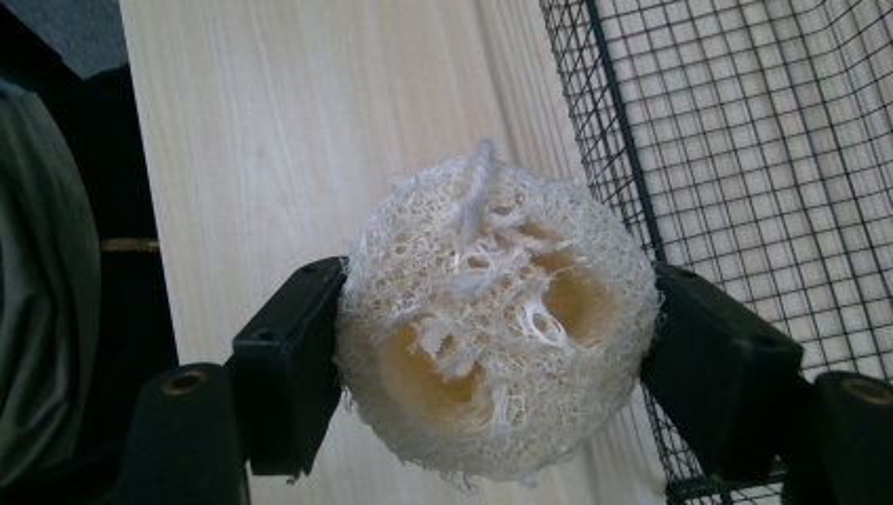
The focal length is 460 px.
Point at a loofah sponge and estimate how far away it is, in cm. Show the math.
Location: (498, 314)
Endpoints: (423, 466), (556, 182)
Size in pixels = sqrt((556 - 423)^2 + (466 - 182)^2) = 314 px
Physical size ≈ 5.4 cm
Distance = focal length * physical size / size in pixels = 460 * 5.4 / 314 = 7.9 cm
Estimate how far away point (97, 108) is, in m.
0.379
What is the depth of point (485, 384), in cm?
7.4
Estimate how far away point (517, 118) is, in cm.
25.4
